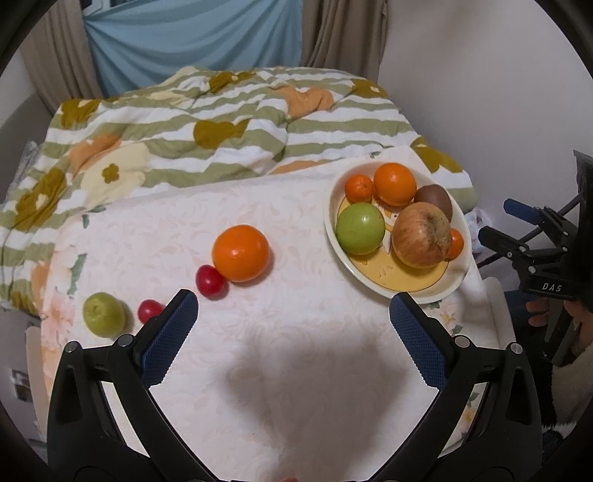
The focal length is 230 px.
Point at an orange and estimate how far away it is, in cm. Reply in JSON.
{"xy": [241, 250], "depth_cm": 20.8}
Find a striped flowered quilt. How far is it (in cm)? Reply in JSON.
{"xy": [204, 126], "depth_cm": 60.0}
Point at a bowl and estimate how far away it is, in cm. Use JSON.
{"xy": [458, 266], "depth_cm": 22.2}
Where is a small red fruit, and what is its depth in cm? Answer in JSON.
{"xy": [211, 283], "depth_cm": 20.7}
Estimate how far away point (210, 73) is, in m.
0.893
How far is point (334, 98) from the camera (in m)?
0.780
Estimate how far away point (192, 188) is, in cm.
31.0
